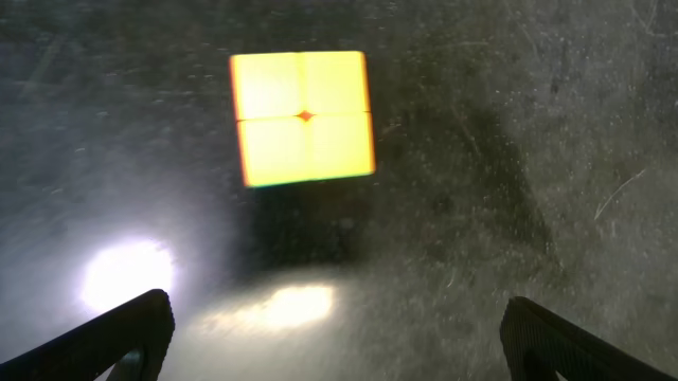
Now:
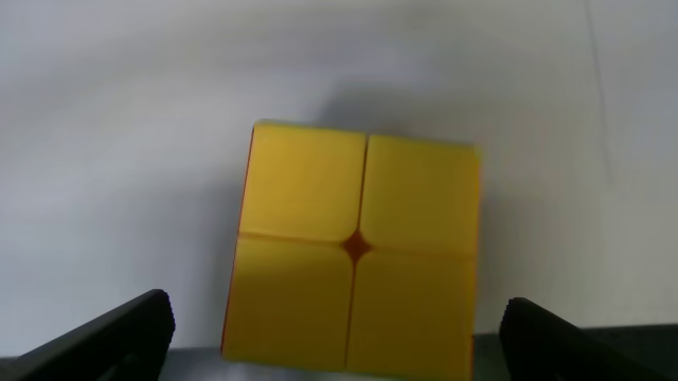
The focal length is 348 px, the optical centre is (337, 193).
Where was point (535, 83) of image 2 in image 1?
out of view
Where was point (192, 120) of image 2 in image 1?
out of view
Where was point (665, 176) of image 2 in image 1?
out of view
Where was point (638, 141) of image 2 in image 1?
out of view
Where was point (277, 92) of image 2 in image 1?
out of view
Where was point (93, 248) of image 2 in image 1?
out of view
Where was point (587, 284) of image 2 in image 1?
out of view
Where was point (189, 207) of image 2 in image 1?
out of view
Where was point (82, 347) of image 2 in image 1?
on the gripper
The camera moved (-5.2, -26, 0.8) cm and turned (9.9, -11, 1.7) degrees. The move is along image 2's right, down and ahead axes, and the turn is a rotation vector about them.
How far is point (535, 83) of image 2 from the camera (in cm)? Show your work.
Match in image 1: out of view, so can't triangulate
Depth by eye ≈ 20.3 cm
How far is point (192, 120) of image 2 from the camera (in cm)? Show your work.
Match in image 1: out of view, so can't triangulate
Depth by eye ≈ 19.9 cm
